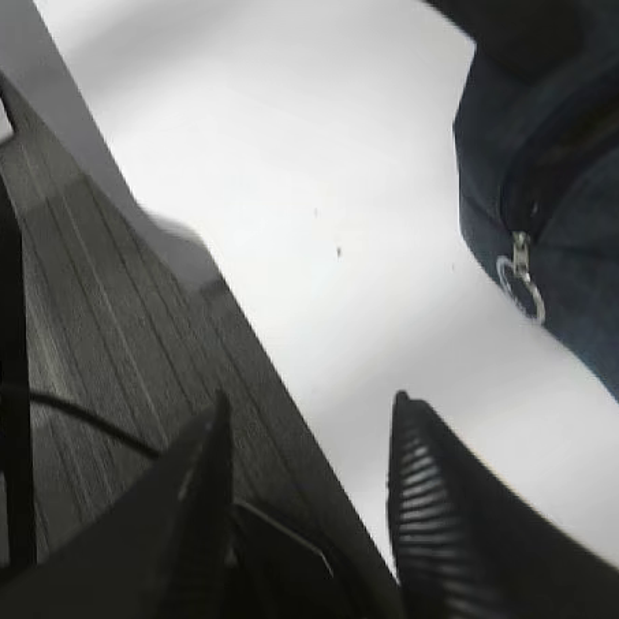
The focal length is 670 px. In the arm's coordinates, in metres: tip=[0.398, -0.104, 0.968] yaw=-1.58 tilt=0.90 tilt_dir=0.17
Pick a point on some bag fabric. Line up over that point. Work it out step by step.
Bag fabric: at (604, 164)
Spot straight below the gripper: (403, 556)
Error right in the image ≈ 0.080 m
Error up in the image ≈ 0.099 m
Image right, in the arm's axes = (cos(yaw), sin(yaw)) = (cos(-1.58), sin(-1.58)) = (-0.009, -1.000)
Image up, in the arm's axes = (-sin(yaw), cos(yaw)) = (1.000, -0.009)
Move = error right × image right + error up × image up = 0.080 × (-0.009, -1.000) + 0.099 × (1.000, -0.009) = (0.098, -0.081) m
Goal = tip + move = (0.398, -0.104) + (0.098, -0.081) = (0.496, -0.185) m
Distance to move = √(0.098² + (-0.081)²) = 0.127 m
Lined up before moving (within 0.02 m)? 0.127 ≥ 0.02, so no
